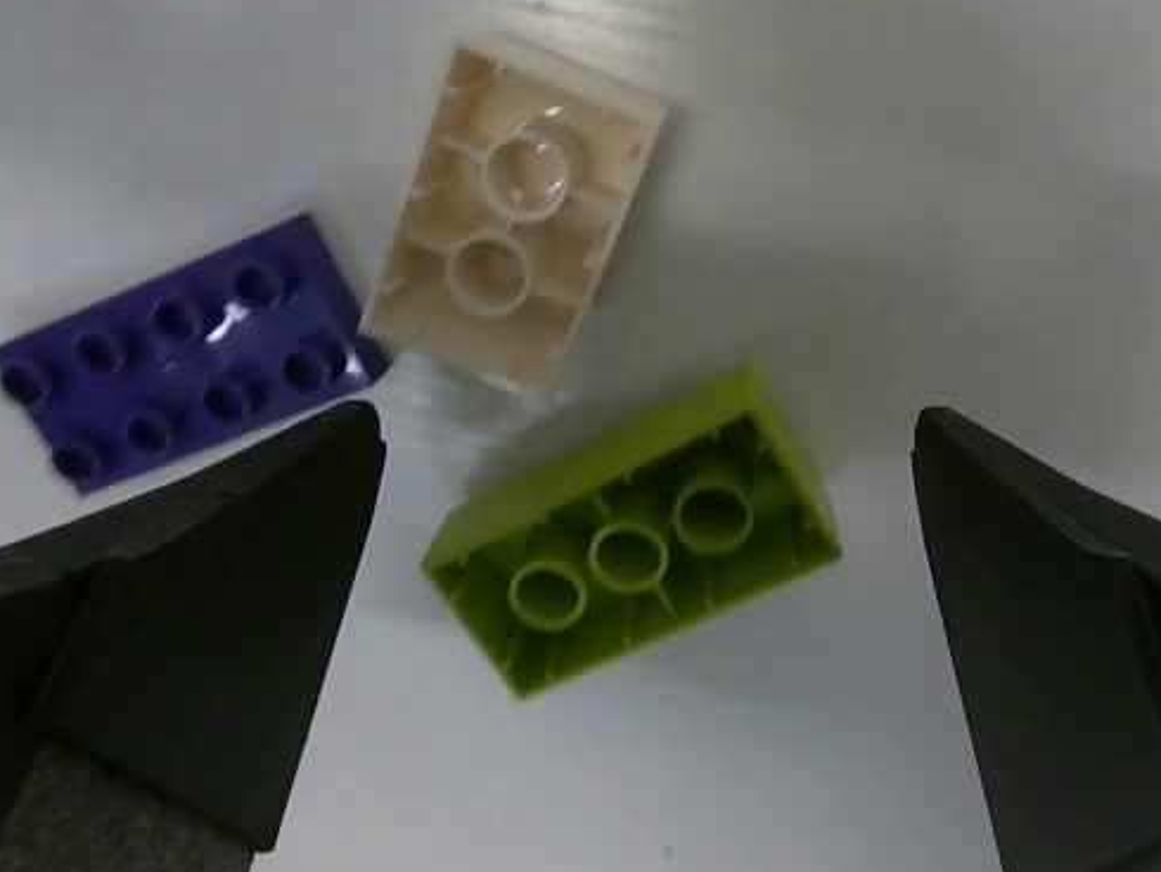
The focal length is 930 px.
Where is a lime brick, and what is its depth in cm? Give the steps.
Location: (636, 534)
Edges: (581, 445), (675, 632)
Apparent span = sqrt((675 - 581)**2 + (632 - 445)**2) = 209 px
True span ~ 3.5 cm
Distance = focal length * true span / apparent span = 930 * 3.5 / 209 = 15.6 cm
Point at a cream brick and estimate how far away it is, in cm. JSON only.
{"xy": [517, 216], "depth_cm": 13.8}
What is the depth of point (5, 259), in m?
0.17
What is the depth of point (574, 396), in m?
0.17
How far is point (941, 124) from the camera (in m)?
0.15
